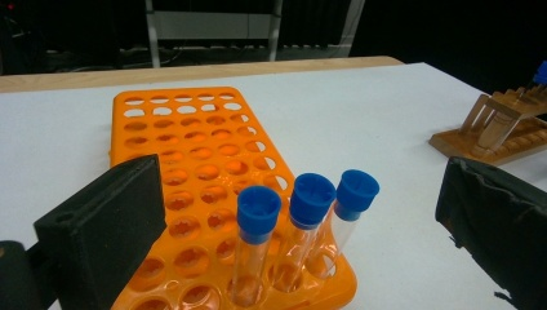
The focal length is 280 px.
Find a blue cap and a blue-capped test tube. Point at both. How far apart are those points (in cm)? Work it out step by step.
Blue cap: pixel (258, 200), depth ~ 10.6 cm
Blue-capped test tube: pixel (314, 193), depth ~ 11.0 cm
Offset in the image plane ~ 2.2 cm
Depth offset = 11.0 - 10.6 = 0.4 cm
Total distance = sqrt(offset in the image plane**2 + depth offset**2) = sqrt(2.2**2 + 0.4**2) = 2.2 cm
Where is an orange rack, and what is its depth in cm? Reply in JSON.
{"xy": [192, 125], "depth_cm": 25.6}
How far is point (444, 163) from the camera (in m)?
0.345
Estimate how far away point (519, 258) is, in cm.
6.1
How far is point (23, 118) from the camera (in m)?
0.296
